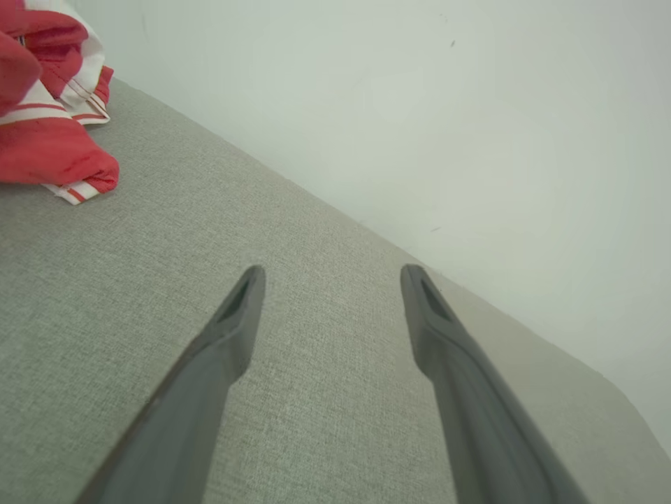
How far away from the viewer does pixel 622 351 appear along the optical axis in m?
0.744

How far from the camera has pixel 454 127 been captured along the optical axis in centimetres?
56.1

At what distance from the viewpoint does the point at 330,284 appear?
303 mm

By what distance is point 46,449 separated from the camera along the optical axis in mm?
131

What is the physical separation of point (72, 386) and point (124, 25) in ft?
1.964

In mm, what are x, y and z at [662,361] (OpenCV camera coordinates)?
(747, 249, 747)

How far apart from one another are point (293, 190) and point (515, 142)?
386mm

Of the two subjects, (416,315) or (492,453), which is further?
(416,315)

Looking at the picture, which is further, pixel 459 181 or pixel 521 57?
pixel 459 181

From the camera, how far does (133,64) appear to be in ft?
1.824

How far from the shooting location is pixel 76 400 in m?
0.148

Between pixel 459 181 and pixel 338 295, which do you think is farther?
pixel 459 181

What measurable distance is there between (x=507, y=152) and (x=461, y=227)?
14.6 centimetres

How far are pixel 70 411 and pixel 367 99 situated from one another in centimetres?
54.1

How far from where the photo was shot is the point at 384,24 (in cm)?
50.2

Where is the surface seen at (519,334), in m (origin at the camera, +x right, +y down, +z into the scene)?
(0.267, 0.119, 0.488)

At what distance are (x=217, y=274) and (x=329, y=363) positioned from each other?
101 mm

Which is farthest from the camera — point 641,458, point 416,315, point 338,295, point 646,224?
point 646,224

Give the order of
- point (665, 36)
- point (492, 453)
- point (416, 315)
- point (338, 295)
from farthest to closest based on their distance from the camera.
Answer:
point (665, 36), point (338, 295), point (416, 315), point (492, 453)

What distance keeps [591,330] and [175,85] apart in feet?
3.100

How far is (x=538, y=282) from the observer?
2.241ft

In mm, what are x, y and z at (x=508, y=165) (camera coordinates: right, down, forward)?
(292, -145, 582)

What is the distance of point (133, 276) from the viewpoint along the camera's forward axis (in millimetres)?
205
